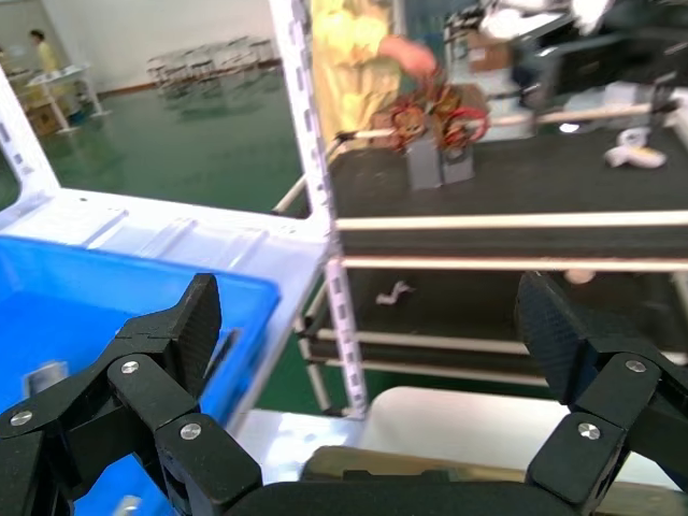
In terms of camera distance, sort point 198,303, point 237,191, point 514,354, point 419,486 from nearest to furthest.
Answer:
1. point 419,486
2. point 198,303
3. point 514,354
4. point 237,191

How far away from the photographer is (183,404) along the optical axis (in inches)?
3.61

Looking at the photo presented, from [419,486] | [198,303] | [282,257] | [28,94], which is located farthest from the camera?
[28,94]

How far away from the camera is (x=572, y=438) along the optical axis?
3.22 inches

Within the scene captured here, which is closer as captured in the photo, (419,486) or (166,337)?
(419,486)

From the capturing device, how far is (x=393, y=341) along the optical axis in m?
1.429

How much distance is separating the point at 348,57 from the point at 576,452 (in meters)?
1.752

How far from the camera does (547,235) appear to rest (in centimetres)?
104.6

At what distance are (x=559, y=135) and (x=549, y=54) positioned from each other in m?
1.519

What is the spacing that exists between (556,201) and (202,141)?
392.1cm

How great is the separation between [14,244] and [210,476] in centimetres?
59.2

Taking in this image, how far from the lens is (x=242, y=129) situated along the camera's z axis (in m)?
4.606

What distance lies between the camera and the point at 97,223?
0.744 metres

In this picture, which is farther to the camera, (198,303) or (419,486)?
(198,303)

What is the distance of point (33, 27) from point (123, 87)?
110.5cm

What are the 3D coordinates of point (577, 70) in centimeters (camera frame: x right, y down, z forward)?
(12.1, -9.7, 24.3)

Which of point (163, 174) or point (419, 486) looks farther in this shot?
point (163, 174)

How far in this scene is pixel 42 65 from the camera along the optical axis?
5635 mm

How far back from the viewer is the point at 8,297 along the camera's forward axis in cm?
56.6

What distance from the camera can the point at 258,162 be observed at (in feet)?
13.086

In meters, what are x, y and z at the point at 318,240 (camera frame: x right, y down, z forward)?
(-0.035, -0.024, 0.639)

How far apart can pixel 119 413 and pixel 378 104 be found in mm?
1815

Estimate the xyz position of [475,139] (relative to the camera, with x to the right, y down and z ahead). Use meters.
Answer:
(0.373, -0.337, 1.333)
